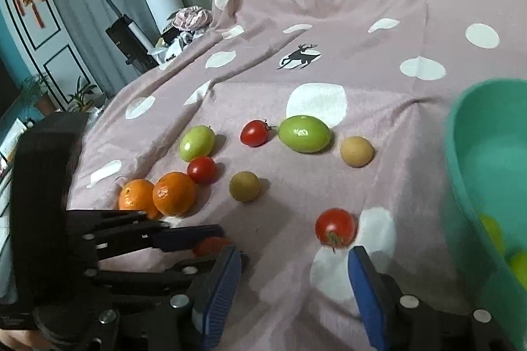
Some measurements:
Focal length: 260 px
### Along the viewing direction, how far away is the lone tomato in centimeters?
16.6 centimeters

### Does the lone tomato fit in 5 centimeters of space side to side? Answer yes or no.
yes

